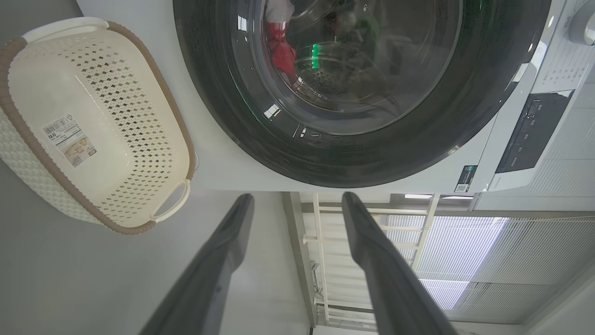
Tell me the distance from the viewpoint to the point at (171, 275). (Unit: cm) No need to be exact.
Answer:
58 cm
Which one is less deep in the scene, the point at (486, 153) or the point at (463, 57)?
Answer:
the point at (463, 57)
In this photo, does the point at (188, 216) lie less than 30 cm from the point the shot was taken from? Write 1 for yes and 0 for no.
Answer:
0
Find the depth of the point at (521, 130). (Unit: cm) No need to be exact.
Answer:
36 cm
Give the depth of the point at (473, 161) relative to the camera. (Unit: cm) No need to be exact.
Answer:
40 cm
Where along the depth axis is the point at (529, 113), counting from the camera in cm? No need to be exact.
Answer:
34 cm
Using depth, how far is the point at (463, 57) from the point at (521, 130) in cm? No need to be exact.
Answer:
18 cm
